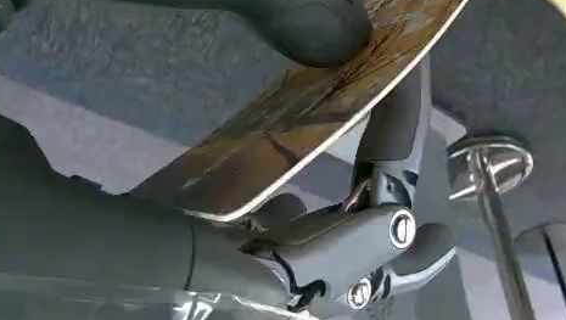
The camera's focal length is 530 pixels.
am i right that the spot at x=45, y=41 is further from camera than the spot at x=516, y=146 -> no
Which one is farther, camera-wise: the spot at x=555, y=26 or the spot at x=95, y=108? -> That would be the spot at x=95, y=108.
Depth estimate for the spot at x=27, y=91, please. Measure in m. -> It's 1.26 m away.
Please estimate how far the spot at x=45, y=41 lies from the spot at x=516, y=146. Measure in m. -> 1.21 m
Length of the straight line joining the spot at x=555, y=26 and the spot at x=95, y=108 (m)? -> Best guess: 1.10 m.
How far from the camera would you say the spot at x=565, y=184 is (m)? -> 1.63 m from the camera.
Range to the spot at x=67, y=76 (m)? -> The spot at x=67, y=76 sits about 1.23 m away.
